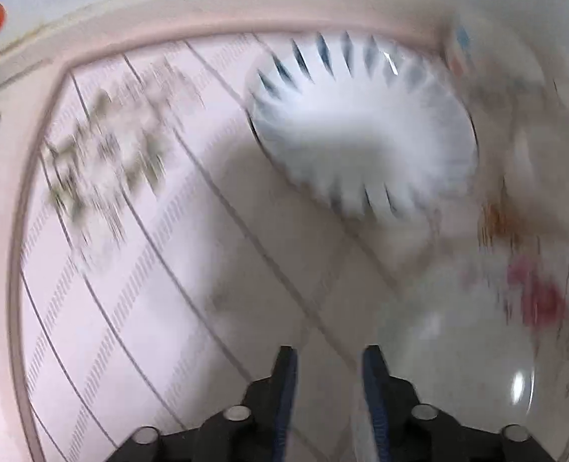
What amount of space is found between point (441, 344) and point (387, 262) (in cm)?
6.9

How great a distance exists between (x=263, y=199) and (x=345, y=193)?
58 mm

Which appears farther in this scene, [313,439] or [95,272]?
[95,272]

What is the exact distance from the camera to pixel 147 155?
8.66 inches

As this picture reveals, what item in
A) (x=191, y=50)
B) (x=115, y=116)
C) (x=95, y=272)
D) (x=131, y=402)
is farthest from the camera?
(x=191, y=50)

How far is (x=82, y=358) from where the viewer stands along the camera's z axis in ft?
0.560

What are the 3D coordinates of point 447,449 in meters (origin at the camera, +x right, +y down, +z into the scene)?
(0.037, 0.050, 0.051)

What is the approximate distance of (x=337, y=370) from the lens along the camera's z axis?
180 millimetres

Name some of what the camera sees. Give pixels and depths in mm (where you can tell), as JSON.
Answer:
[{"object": "white bowl", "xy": [465, 385]}, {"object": "checked tablecloth", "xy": [134, 314], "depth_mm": 183}]

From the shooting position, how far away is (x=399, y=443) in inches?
2.36

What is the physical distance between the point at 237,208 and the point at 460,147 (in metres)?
0.194

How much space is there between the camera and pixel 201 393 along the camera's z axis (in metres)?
0.170

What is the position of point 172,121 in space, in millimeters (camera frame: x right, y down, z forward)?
(-93, -91, 231)

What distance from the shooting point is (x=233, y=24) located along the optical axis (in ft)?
0.892

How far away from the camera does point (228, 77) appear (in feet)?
0.814

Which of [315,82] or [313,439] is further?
[315,82]

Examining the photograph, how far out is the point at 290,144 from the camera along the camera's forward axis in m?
0.226

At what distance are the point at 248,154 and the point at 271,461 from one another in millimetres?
201
